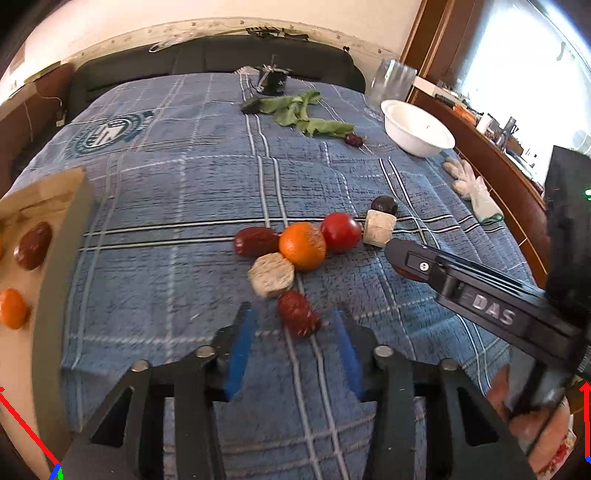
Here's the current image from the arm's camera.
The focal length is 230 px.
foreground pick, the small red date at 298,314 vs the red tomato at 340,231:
small red date
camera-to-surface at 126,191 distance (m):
0.165
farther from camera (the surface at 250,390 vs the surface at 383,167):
surface at 383,167
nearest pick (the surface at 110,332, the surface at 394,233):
surface at 110,332
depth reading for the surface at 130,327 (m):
0.107
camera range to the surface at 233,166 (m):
0.189
